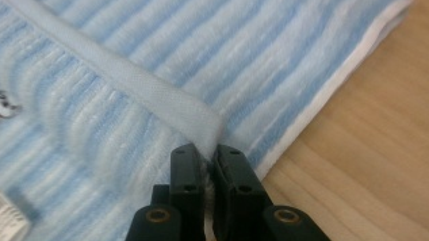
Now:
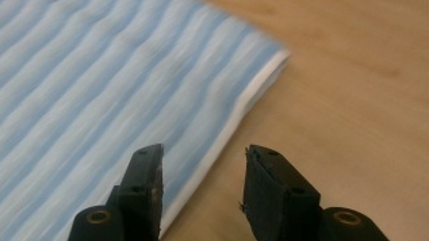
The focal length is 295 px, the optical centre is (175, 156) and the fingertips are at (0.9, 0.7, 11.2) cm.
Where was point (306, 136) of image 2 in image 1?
[408, 116]
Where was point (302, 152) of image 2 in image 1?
[406, 132]
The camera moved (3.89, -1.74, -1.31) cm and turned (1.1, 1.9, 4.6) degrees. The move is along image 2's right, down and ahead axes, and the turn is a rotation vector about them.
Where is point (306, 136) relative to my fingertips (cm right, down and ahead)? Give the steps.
Same point in image 1: (408, 116)
Lens distortion: small
Without the rotation = (408, 116) rotated by (-1.1, -1.9, -4.6) degrees = (388, 105)
Disparity in x = 388 - 306 = 82 px
Pixels from centre = 388 - 175 = 213 px
Depth = (focal length * move right - pixels from centre * move ahead) / disparity = (295 * 3.89 - 213 * (-1.31)) / 82 = (1147.55 - (-279.03)) / 82 = 1426.58 / 82 = 17.4 cm
Right of the camera = (x - centre x) * depth / focal length = (306 - 175) * 17.4 / 295 = 7.7 cm
Down from the camera = (y - centre y) * depth / focal length = (136 - 156) * 17.4 / 295 = -1.2 cm
From the fingertips = (right, down, depth) - fingertips = (7.7, -1.2, 17.4) - (0.9, 0.7, 11.2) = (6.8, -1.9, 6.2) cm
Would closing now pinch that exact spot? no
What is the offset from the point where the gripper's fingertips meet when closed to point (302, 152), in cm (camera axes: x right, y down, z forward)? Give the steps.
Same point in image 1: (406, 132)
Lens distortion: small
Without the rotation = (406, 132) rotated by (-1.1, -1.9, -4.6) degrees = (388, 121)
Disparity in x = 388 - 302 = 86 px
Pixels from centre = 388 - 175 = 213 px
Depth = (focal length * move right - pixels from centre * move ahead) / disparity = (295 * 3.89 - 213 * (-1.31)) / 86 = (1147.55 - (-279.03)) / 86 = 1426.58 / 86 = 16.6 cm
Right of the camera = (x - centre x) * depth / focal length = (302 - 175) * 16.6 / 295 = 7.1 cm
Down from the camera = (y - centre y) * depth / focal length = (152 - 156) * 16.6 / 295 = -0.2 cm
From the fingertips = (right, down, depth) - fingertips = (7.1, -0.2, 16.6) - (0.9, 0.7, 11.2) = (6.2, -0.9, 5.4) cm
Would closing now pinch that exact spot? no
